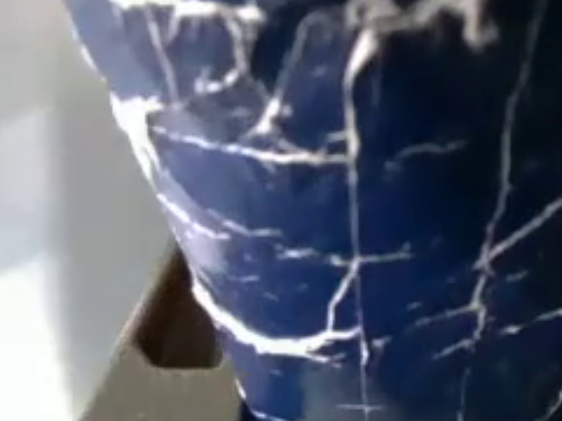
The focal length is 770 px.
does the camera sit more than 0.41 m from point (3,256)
nope
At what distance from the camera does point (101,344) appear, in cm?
21.2 cm from the camera.
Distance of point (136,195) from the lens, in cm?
Maybe 23.5 cm.
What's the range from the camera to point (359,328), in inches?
It's about 2.5 in away.
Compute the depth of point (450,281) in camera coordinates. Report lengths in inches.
2.3 in from the camera.
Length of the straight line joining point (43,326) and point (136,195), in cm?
The distance is about 4.6 cm.
